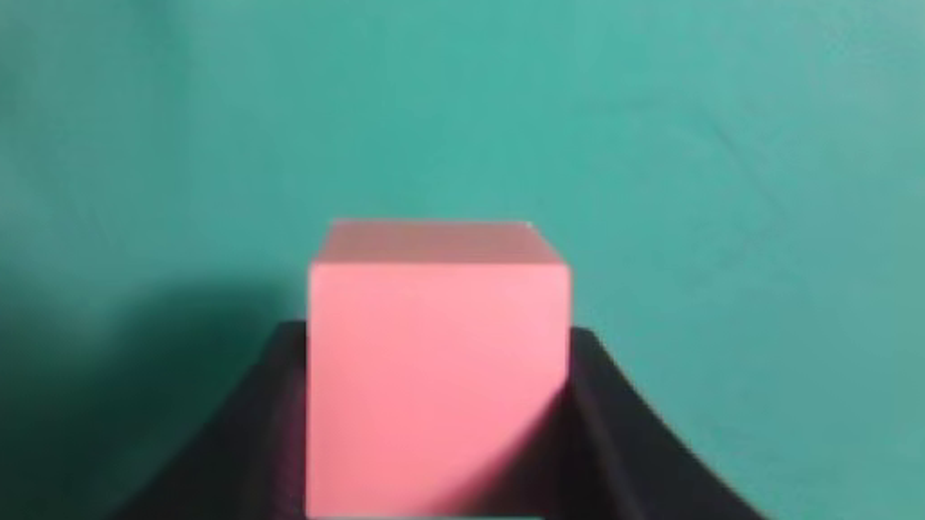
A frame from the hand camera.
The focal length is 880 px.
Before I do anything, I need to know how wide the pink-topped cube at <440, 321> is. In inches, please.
1.2 inches
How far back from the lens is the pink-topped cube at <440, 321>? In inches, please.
3.9 inches
